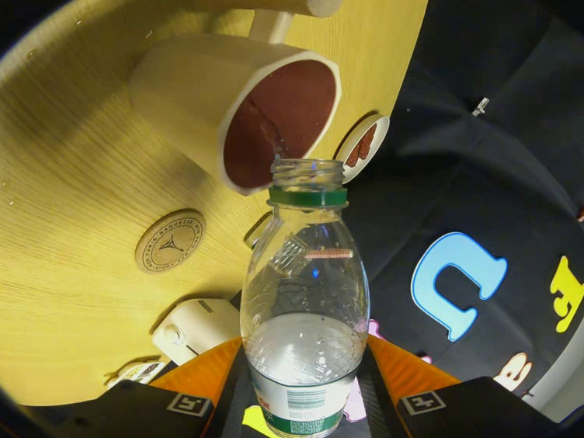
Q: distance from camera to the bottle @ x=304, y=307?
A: 4 in.
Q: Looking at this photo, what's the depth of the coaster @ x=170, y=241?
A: 10 in.
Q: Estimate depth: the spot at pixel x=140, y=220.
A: 8 in.
